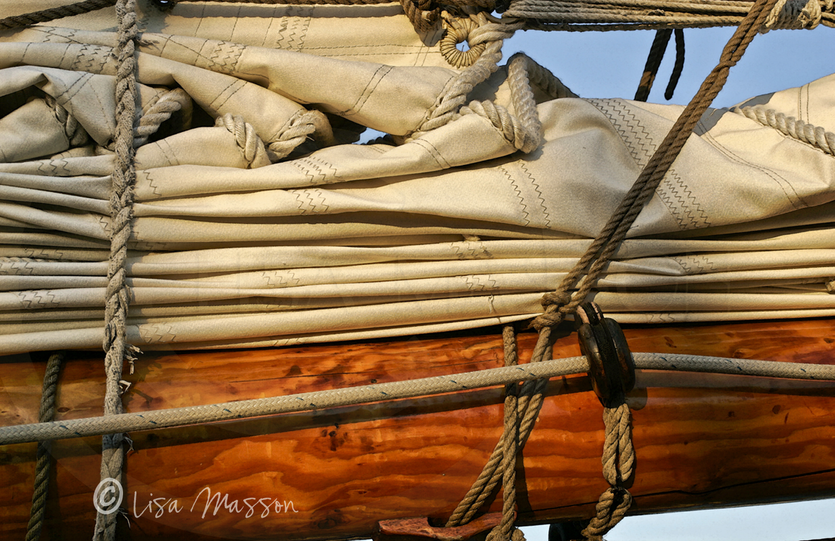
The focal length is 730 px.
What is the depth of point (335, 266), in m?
0.925
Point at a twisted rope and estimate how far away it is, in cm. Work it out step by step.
Location: (614, 471)
Edge pixels: (599, 539), (624, 401)
Span in the image = sqrt((624 - 599)^2 + (539 - 401)^2) = 140 px
Actual span: about 17.0 cm
Distance = focal length * actual span / span in the image = 730 * 17.0 / 140 = 88.6 cm
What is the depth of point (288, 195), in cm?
89.4
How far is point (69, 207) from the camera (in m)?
0.883
